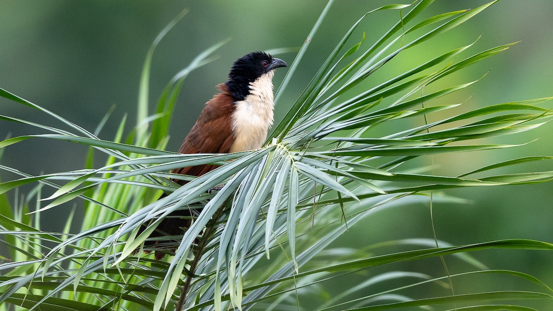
The distance from the camera to the bird is 1059 mm.
From the viewpoint of this photo, pixel (x=262, y=183) is 676 mm away.
The distance between the camera and pixel (x=248, y=65) comes out to 1197 mm.
Pixel (x=521, y=123) is at a depth of 696 mm.
The camera sees pixel (x=254, y=107) at a depth of 1103 mm.
In the real scene, pixel (x=521, y=123) and the bird at pixel (x=226, y=127) are separated by 471 mm, point to point.
